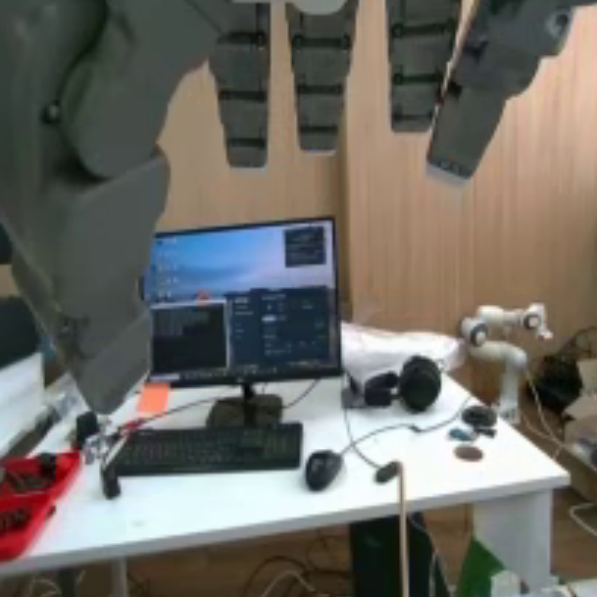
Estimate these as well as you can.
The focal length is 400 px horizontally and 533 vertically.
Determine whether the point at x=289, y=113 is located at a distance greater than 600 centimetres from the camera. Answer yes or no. no
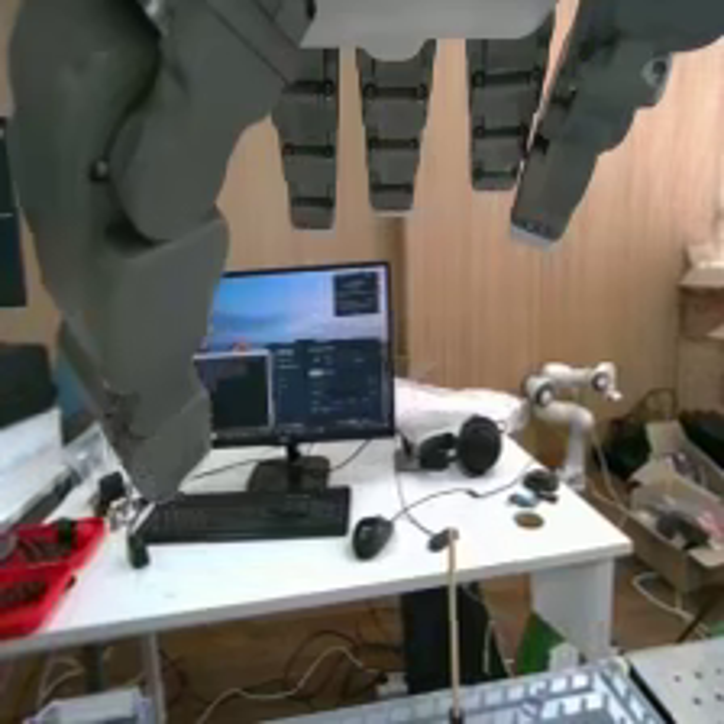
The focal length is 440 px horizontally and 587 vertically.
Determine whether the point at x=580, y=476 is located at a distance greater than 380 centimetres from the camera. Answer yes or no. no
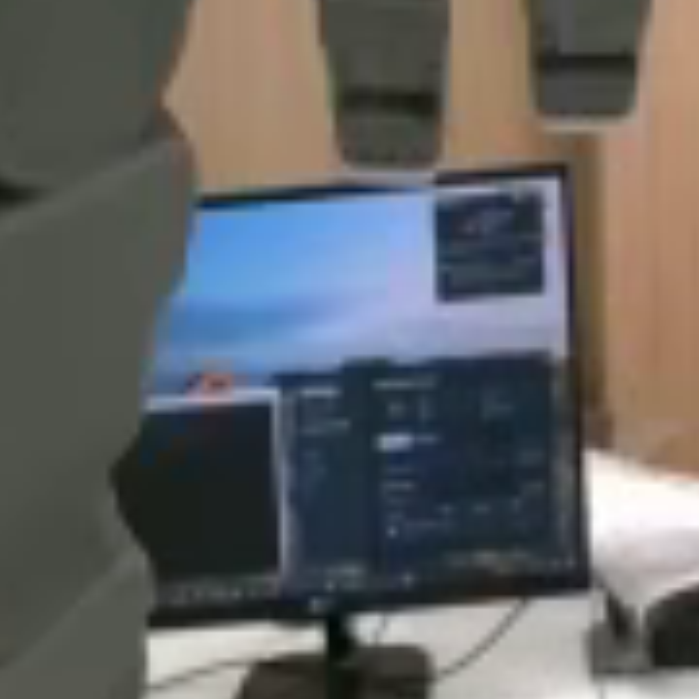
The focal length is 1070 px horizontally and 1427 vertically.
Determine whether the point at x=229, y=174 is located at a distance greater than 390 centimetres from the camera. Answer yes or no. no
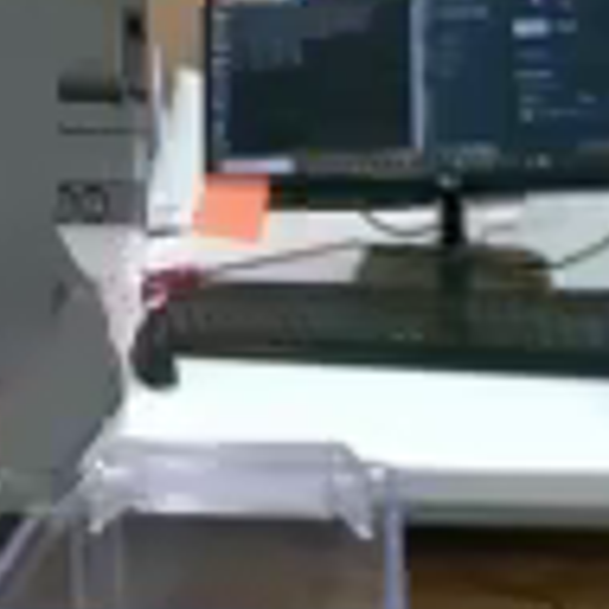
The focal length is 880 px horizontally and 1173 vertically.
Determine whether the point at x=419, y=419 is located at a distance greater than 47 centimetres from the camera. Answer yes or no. yes
